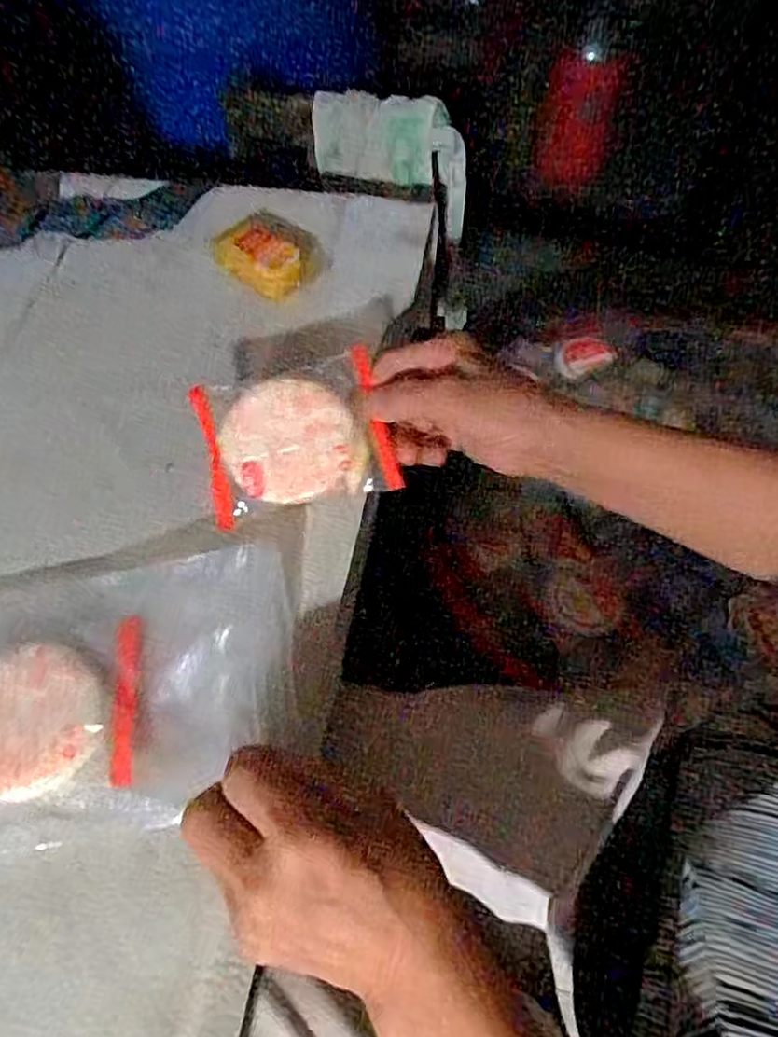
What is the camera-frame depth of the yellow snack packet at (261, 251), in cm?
51.9
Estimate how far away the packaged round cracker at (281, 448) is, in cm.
40.0
